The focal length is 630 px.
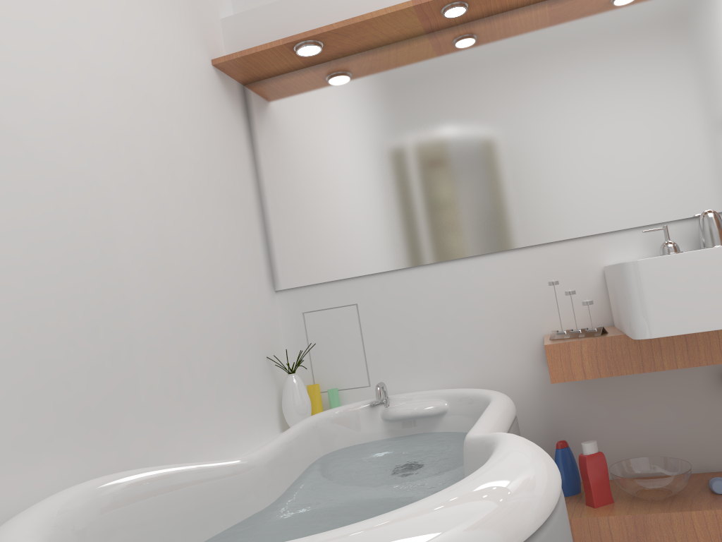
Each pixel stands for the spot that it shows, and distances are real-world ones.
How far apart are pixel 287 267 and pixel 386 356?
21.5 inches

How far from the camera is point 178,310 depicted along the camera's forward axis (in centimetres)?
190

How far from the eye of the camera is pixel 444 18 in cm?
233

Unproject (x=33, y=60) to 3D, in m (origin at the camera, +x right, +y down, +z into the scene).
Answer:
(-0.78, -0.50, 1.50)

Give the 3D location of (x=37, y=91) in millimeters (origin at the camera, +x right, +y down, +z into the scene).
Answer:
(-772, -428, 1493)

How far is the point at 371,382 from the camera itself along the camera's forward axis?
2491mm

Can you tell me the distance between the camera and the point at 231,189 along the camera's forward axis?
7.82 ft

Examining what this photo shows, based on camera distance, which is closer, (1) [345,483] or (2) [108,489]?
(2) [108,489]

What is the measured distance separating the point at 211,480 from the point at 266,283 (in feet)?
3.62

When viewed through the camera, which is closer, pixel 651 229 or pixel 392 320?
pixel 651 229

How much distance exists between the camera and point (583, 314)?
2271 millimetres

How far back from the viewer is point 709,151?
2.16 meters

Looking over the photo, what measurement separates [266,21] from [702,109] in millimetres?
1648

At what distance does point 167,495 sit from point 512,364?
53.9 inches

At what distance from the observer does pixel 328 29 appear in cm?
227

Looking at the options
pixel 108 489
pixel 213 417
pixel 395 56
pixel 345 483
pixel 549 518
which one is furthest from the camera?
pixel 395 56

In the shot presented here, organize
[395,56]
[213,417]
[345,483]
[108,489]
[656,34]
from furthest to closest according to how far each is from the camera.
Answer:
[395,56] → [656,34] → [213,417] → [345,483] → [108,489]

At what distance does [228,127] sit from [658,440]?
6.44 ft

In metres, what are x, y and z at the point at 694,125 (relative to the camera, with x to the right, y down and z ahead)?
(1.16, -0.50, 2.17)

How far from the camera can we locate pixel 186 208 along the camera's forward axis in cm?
205

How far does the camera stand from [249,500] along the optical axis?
1.61 meters

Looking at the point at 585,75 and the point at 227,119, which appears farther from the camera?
the point at 227,119

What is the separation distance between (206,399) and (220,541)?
0.58 m
